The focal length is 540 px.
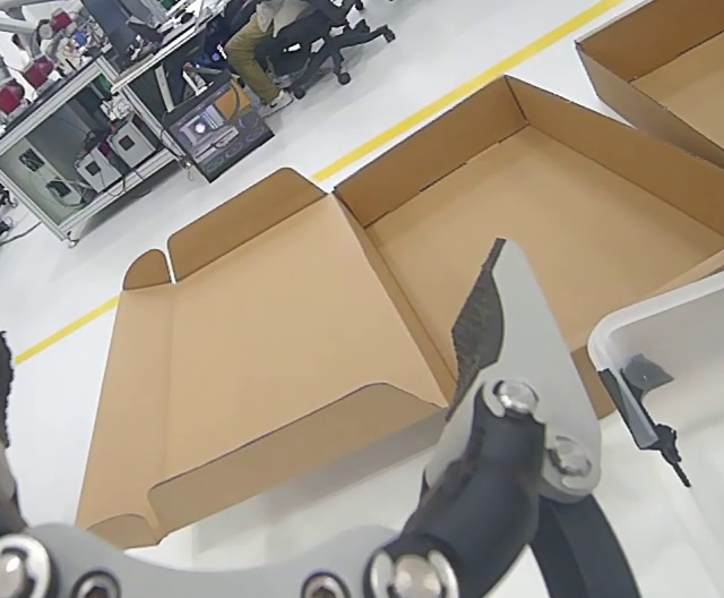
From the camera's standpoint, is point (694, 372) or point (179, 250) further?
point (179, 250)

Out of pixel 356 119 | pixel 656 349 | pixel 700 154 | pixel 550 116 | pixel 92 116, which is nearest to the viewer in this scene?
pixel 656 349

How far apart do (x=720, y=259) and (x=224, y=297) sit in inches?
14.98

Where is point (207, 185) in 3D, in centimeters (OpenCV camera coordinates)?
(-85.4, -63.7, 295.1)

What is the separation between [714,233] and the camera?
415mm

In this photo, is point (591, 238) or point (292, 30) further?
point (292, 30)

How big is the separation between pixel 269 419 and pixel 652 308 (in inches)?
9.65

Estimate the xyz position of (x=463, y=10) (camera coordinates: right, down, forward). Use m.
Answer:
(0.530, -1.453, 2.763)

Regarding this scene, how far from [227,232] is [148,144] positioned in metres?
3.035

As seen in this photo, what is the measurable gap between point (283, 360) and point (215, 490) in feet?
0.390

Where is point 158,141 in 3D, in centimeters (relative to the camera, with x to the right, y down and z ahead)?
(-127.0, -100.2, 322.1)

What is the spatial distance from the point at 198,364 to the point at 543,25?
2.319 metres

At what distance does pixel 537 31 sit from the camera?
228.7 cm

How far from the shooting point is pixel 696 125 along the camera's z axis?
49.4 centimetres

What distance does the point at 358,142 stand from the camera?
2465mm

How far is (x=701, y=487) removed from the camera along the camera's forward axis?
33.4 centimetres

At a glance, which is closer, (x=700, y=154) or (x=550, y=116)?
(x=700, y=154)

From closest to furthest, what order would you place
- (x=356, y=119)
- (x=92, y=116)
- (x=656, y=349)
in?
1. (x=656, y=349)
2. (x=356, y=119)
3. (x=92, y=116)

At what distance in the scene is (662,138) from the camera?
1.528 ft

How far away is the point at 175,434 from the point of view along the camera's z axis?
42.9 centimetres

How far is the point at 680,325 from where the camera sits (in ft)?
1.008

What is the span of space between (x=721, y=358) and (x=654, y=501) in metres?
0.083

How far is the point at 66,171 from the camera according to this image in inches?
125.70
